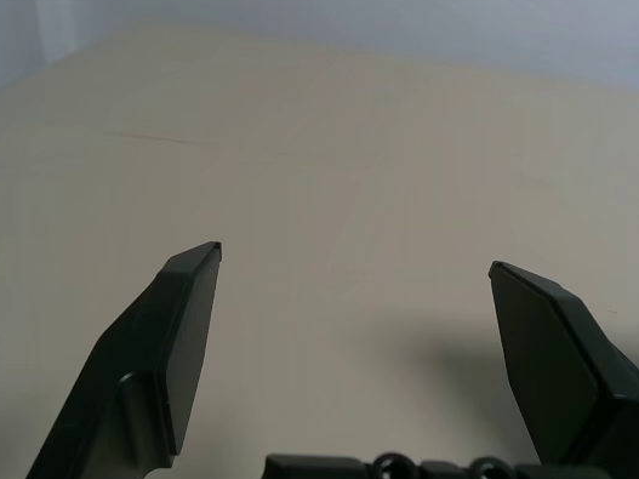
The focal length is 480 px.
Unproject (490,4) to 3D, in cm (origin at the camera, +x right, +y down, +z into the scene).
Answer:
(22.4, -30.8, 62.9)

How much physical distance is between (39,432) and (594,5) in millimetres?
749

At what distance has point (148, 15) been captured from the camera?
0.649 m

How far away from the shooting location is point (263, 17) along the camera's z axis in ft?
2.119

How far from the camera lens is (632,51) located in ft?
2.135

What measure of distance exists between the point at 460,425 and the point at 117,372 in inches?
6.58

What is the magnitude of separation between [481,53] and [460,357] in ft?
1.816

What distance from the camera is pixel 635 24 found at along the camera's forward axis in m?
0.636

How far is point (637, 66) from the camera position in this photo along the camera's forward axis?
0.659 metres

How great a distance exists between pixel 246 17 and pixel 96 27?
0.690 feet

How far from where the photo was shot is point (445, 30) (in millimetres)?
646

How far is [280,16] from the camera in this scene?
64.4 centimetres

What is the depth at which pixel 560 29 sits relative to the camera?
0.642 m

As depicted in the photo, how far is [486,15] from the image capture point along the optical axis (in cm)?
63.5

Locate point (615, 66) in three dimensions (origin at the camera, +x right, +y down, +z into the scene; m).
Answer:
(0.408, -0.239, 0.660)

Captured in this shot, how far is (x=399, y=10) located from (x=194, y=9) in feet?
0.898

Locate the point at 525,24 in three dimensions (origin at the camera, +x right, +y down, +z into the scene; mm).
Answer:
(275, -286, 640)
